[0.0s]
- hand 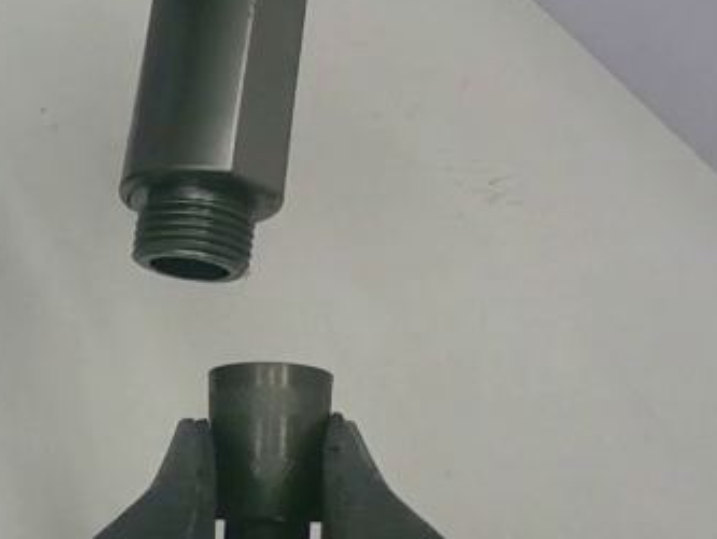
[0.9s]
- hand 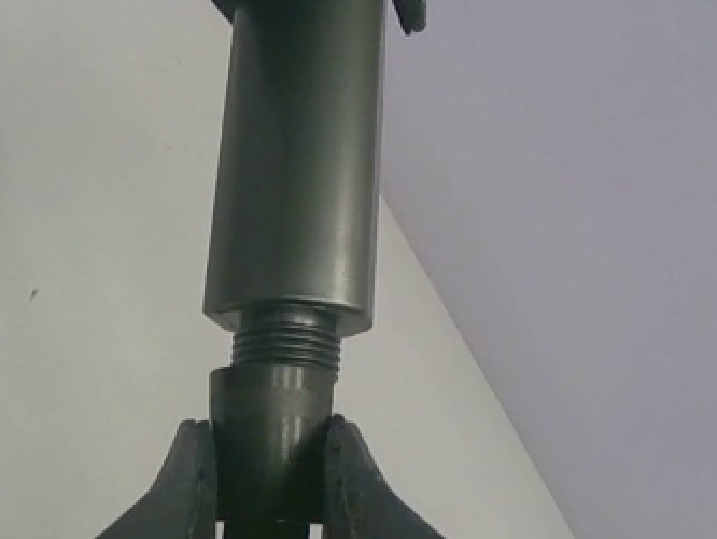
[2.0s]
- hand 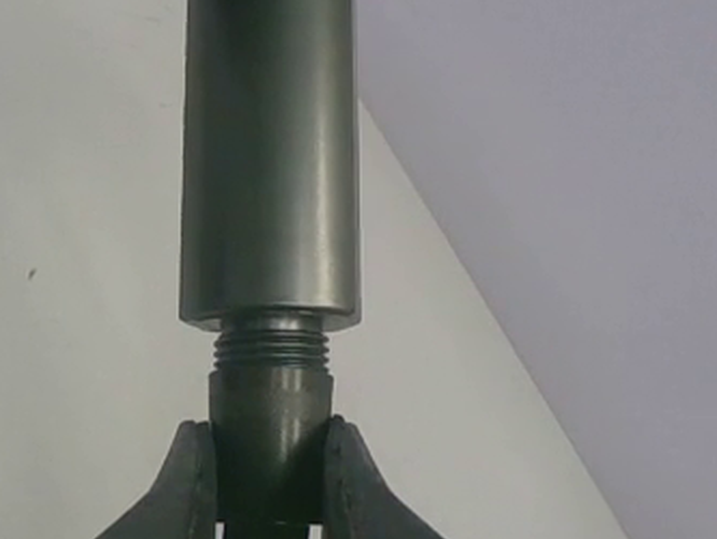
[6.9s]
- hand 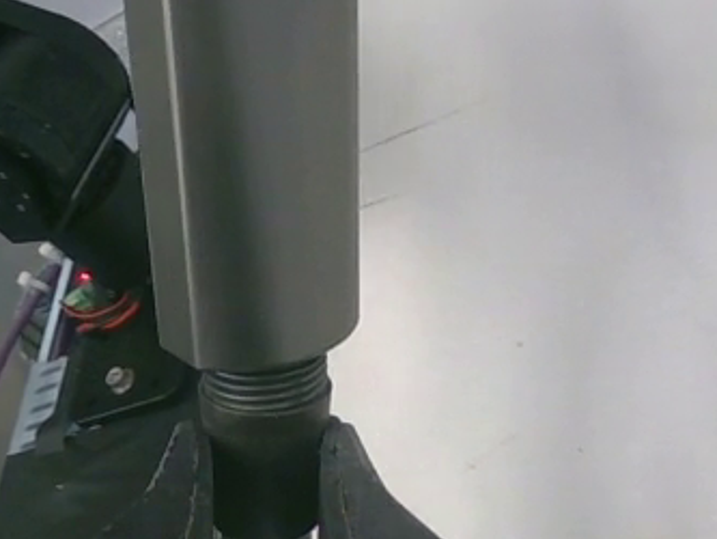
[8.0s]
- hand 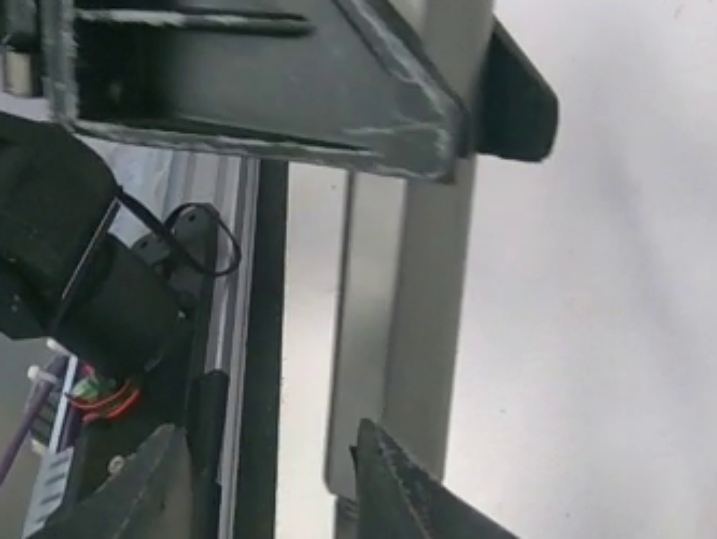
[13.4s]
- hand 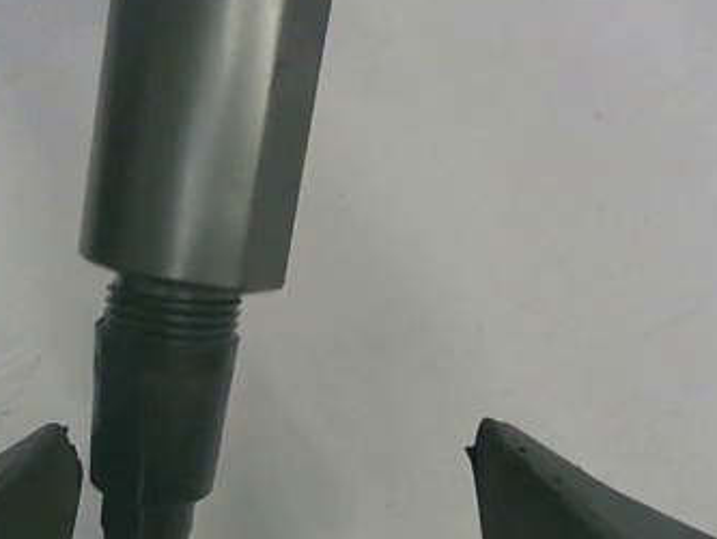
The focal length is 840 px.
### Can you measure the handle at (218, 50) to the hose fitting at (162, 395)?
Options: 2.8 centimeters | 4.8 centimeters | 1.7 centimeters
4.8 centimeters

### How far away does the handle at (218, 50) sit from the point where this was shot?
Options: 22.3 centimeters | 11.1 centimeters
11.1 centimeters

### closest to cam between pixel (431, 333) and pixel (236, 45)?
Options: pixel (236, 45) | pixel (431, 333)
pixel (236, 45)

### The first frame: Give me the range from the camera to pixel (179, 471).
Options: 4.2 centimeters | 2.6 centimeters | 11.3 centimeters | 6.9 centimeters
11.3 centimeters

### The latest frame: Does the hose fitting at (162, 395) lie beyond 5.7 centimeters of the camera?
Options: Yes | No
Yes

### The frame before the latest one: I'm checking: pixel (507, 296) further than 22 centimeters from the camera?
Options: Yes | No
Yes

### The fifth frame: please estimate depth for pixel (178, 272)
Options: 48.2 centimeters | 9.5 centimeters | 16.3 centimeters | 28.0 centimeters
48.2 centimeters

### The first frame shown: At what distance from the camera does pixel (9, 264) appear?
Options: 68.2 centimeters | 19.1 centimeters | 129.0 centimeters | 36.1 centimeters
36.1 centimeters

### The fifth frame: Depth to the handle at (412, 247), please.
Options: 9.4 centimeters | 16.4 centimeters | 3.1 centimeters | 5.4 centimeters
16.4 centimeters

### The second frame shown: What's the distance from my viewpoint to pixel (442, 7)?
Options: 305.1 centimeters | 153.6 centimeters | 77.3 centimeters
77.3 centimeters

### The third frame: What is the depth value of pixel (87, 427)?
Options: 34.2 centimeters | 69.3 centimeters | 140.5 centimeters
34.2 centimeters

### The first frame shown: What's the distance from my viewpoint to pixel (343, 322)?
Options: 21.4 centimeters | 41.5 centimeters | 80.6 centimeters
41.5 centimeters

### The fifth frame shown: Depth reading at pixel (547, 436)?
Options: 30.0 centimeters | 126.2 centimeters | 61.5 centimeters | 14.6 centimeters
30.0 centimeters

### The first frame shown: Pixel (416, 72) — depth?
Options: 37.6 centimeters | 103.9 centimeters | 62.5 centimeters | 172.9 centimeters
62.5 centimeters

